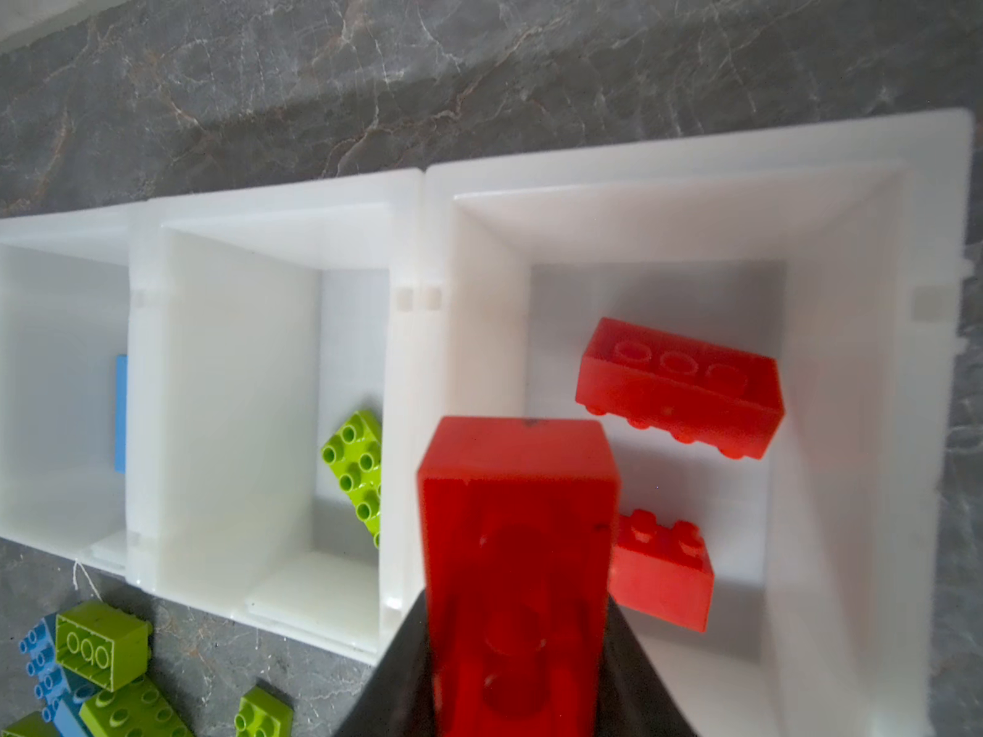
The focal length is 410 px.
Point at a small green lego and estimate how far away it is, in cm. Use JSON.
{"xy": [263, 713], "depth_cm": 23.8}
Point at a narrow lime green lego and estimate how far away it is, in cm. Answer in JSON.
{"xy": [103, 649], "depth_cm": 27.2}
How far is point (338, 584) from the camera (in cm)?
20.0
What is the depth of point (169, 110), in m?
0.269
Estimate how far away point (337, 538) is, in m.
0.225
